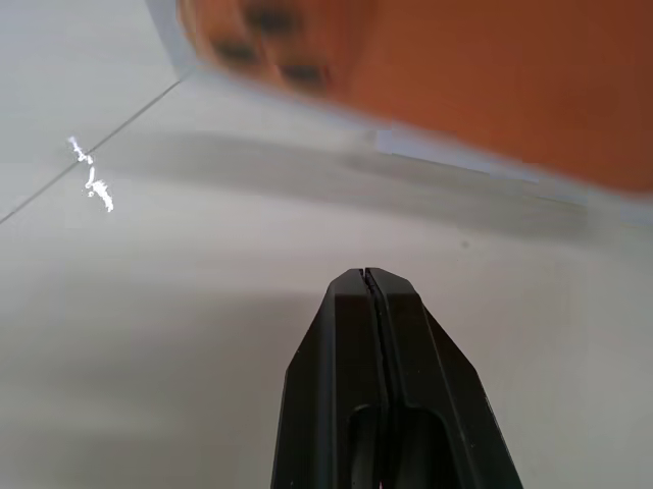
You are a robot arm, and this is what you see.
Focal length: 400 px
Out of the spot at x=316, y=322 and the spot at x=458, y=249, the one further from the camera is the spot at x=458, y=249.
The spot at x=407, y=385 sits 60 millimeters from the camera.
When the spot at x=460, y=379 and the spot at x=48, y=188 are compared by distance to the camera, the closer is the spot at x=460, y=379.
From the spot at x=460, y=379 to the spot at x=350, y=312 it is 21 millimeters.
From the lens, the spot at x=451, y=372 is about 63 millimeters away.
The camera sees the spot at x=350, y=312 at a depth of 72 millimeters.
